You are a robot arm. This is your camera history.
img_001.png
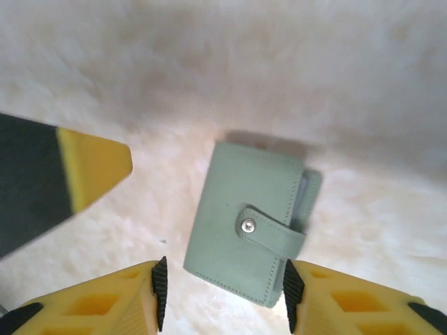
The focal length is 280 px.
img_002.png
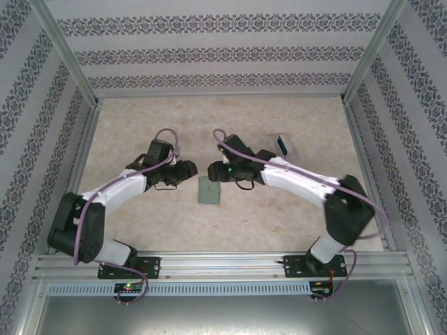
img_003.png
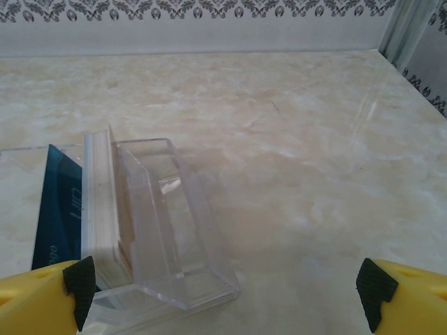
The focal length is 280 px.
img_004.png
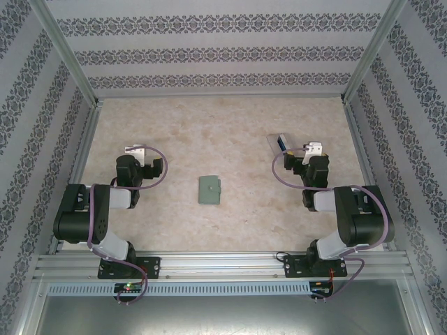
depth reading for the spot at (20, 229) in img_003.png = 19.6 centimeters
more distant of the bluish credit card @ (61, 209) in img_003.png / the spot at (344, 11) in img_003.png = the spot at (344, 11) in img_003.png
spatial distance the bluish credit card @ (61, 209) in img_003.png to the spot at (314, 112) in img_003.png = 25.8 centimeters
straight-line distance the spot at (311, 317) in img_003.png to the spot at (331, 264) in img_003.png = 3.8 centimeters
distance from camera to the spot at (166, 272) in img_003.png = 17.6 centimeters
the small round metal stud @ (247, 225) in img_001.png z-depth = 18.9 centimeters
